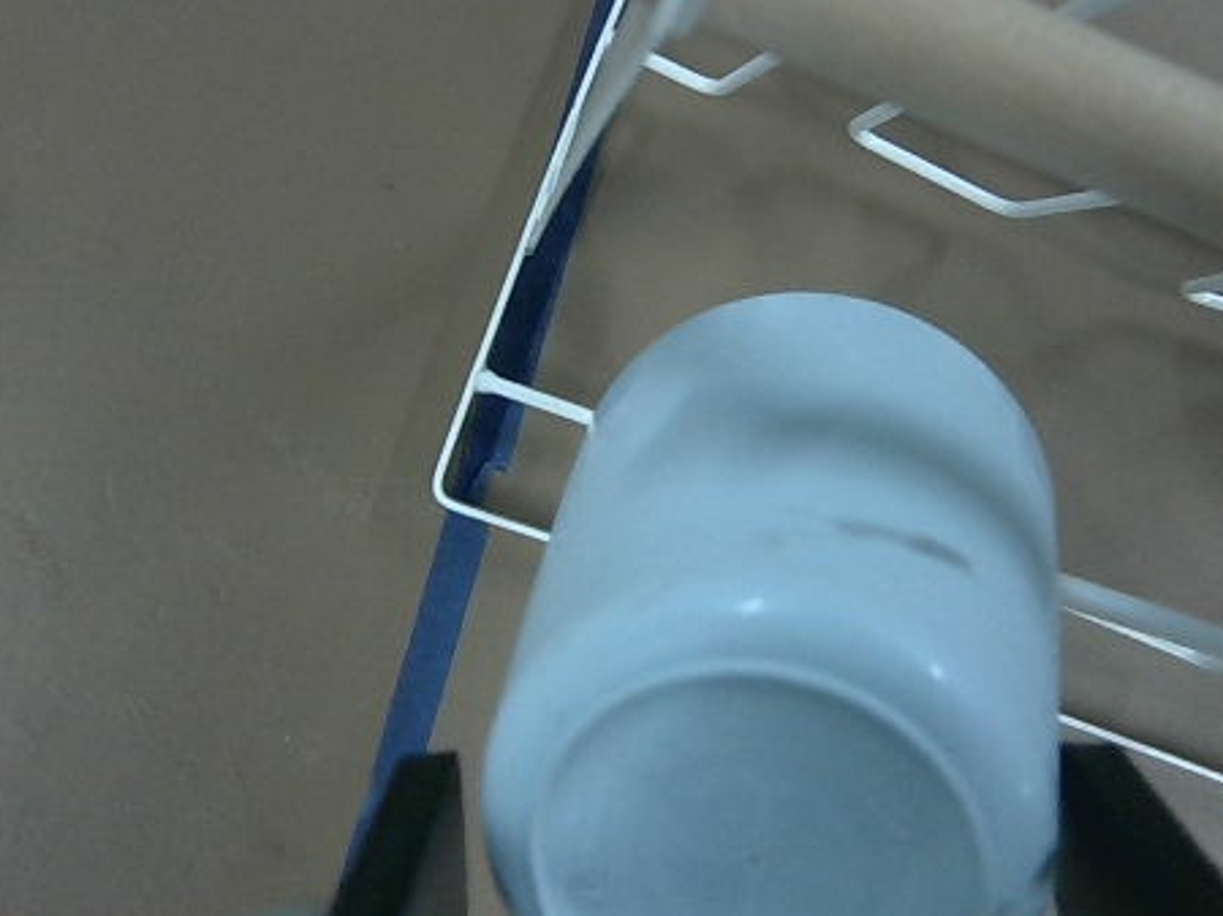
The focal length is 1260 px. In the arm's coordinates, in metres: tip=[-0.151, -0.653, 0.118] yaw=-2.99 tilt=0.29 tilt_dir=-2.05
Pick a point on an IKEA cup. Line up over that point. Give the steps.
IKEA cup: pixel (775, 645)
Where the gripper would land: (753, 800)
Error right in the picture ≈ -0.008 m
Error up in the picture ≈ 0.025 m
Picture right, in the arm's axes = (cos(yaw), sin(yaw)) = (cos(-2.99), sin(-2.99)) = (-0.989, -0.151)
Picture up, in the arm's axes = (-sin(yaw), cos(yaw)) = (0.151, -0.989)
Move = error right × picture right + error up × picture up = -0.008 × (-0.989, -0.151) + 0.025 × (0.151, -0.989) = (0.012, -0.024) m
Goal = tip + move = (-0.151, -0.653) + (0.012, -0.024) = (-0.139, -0.677) m
Distance to move = √(0.012² + (-0.024)²) = 0.027 m
Lined up before the move (within 0.02 m)? 0.027 ≥ 0.02, so no
